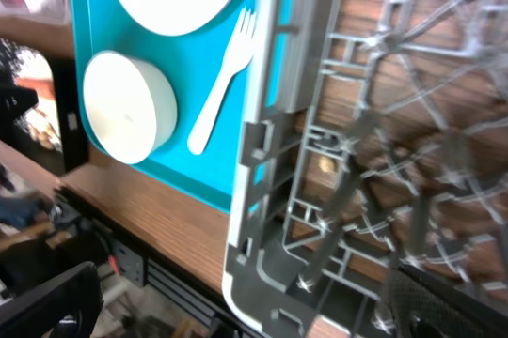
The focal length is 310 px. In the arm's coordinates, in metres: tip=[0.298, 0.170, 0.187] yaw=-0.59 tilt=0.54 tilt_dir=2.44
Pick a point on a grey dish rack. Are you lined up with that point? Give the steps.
Grey dish rack: at (266, 188)
Spot straight below the gripper: (367, 137)
Error right in the picture ~ -0.057 m
Error up in the picture ~ -0.032 m
Picture right, in the arm's axes = (cos(yaw), sin(yaw)) = (cos(-0.59), sin(-0.59)) = (0.831, -0.556)
Picture up, in the arm's axes = (-sin(yaw), cos(yaw)) = (0.556, 0.831)
Move = error right * picture right + error up * picture up = -0.057 * (0.831, -0.556) + (-0.032) * (0.556, 0.831) = (-0.065, 0.005) m
Goal = tip + move = (0.298, 0.170) + (-0.065, 0.005) = (0.233, 0.175) m
Length of the move = sqrt((-0.065)**2 + 0.005**2) = 0.065 m
Lined up (within 0.02 m)? 0.065 >= 0.02, so no
